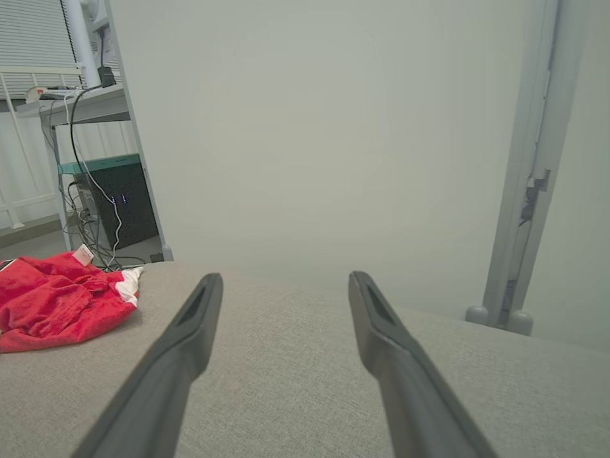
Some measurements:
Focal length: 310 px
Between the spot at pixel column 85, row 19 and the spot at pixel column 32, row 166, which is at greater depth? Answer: The spot at pixel column 32, row 166
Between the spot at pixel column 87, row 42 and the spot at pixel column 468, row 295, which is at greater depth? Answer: The spot at pixel column 87, row 42
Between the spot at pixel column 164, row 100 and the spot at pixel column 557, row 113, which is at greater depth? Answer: The spot at pixel column 164, row 100
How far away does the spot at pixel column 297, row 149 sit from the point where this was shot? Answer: Roughly 28.2 in
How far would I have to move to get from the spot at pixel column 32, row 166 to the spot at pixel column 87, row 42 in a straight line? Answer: Roughly 59.7 in
